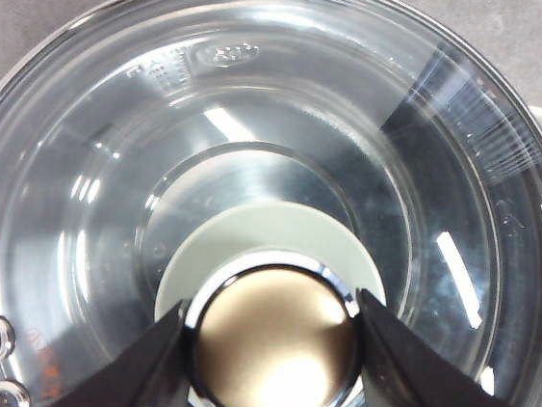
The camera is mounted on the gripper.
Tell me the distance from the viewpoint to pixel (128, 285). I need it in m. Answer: 0.265
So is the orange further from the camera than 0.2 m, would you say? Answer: not found
